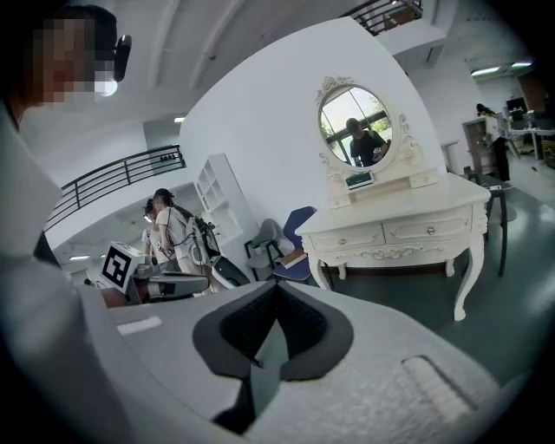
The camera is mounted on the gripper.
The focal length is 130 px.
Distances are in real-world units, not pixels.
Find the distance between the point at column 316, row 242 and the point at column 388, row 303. That's roughly 75.6 centimeters.
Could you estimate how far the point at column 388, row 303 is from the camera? The depth is 68.9 centimeters.
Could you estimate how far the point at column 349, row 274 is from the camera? That's 113.5 centimeters.
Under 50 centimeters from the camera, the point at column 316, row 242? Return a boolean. False
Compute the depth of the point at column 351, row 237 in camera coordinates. Roughly 57.5 centimeters from the viewpoint.
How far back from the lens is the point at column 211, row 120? The depth is 146.5 centimeters.
